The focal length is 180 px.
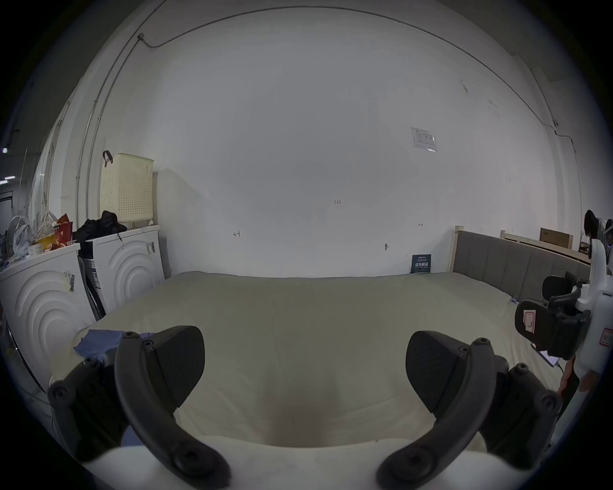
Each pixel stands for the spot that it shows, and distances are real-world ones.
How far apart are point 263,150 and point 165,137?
88.8 cm

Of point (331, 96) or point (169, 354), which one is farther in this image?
point (331, 96)

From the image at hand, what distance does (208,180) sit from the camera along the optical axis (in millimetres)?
1047

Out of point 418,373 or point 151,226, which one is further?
point 151,226

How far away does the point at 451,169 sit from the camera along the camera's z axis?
102.6cm

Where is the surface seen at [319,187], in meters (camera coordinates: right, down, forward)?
(0.073, -0.354, 1.063)

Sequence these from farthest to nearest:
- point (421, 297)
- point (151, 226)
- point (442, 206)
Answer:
point (442, 206) > point (151, 226) > point (421, 297)

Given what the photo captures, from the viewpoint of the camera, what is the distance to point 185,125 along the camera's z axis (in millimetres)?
955

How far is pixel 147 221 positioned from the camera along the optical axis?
0.97 meters

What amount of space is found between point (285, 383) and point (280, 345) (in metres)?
0.15

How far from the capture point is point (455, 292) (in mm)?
747

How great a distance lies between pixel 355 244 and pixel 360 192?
335 millimetres

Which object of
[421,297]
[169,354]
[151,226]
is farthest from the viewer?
[151,226]

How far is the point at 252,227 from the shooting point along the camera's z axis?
3.629 feet

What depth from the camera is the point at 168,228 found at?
43.61 inches

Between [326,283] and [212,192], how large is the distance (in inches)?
36.63

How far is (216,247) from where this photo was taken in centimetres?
113.0

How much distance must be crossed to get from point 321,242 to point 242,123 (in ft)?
3.13

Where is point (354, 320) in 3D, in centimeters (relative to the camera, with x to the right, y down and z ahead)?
(17.8, 27.9, 62.6)

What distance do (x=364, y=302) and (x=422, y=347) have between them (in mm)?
750

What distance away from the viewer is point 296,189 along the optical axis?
3.490ft

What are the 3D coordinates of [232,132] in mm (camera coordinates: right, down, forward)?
(-496, -755, 984)
